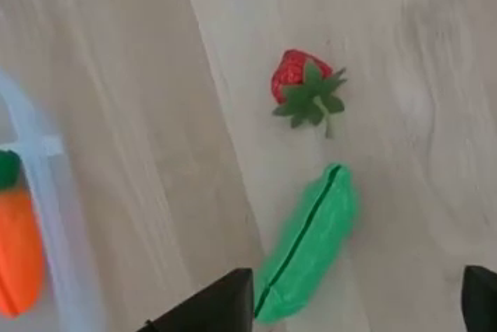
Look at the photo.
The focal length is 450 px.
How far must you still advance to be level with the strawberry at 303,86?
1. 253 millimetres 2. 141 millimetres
2. 141 millimetres
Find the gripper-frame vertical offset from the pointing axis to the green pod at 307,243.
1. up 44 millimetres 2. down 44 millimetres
2. down 44 millimetres
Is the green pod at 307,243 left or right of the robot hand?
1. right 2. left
2. left
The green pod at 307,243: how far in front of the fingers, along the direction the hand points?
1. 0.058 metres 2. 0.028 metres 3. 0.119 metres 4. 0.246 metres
3. 0.119 metres
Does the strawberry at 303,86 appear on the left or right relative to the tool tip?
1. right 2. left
2. left
